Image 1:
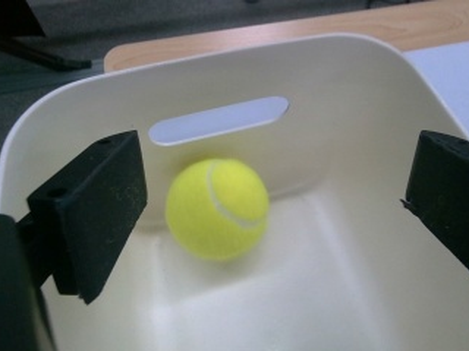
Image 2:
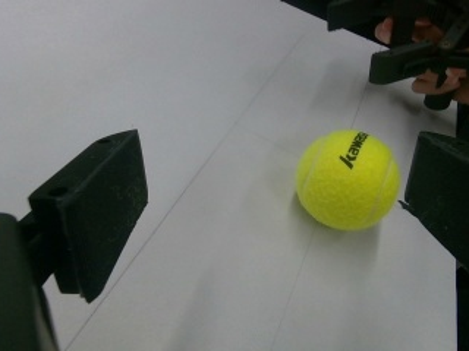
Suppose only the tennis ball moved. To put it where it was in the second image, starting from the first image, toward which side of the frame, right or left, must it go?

Right.

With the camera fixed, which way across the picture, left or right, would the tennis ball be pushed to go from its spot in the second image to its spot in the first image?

Left.

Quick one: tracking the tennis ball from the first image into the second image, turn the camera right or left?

Right.

